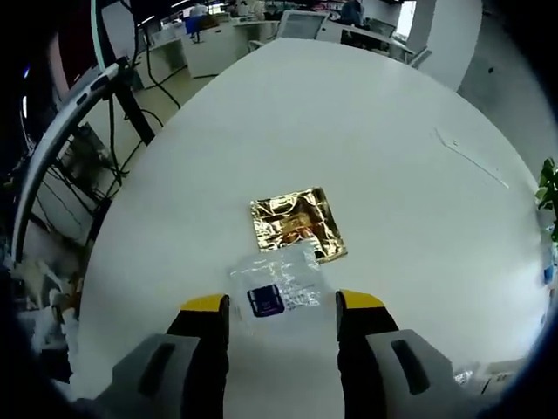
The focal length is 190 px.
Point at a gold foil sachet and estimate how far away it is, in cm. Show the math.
Pixel: (293, 217)
Edge pixels: (257, 238), (334, 221)
Size in pixels = sqrt((334 - 257)^2 + (238 - 221)^2) = 79 px
Real size ≈ 6.7 cm
Distance from the camera = focal length * real size / size in pixels = 190 * 6.7 / 79 = 16.1 cm
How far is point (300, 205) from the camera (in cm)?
16.4
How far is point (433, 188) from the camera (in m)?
0.173
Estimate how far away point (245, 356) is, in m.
0.107
